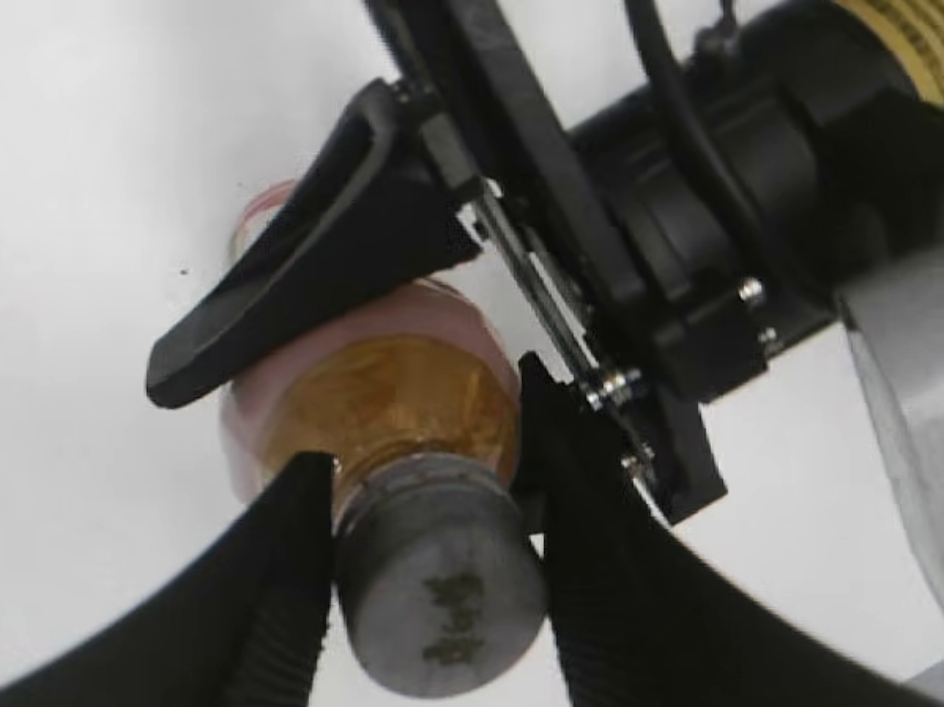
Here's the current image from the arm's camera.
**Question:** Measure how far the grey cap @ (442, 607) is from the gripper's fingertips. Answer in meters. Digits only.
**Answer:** 0.021

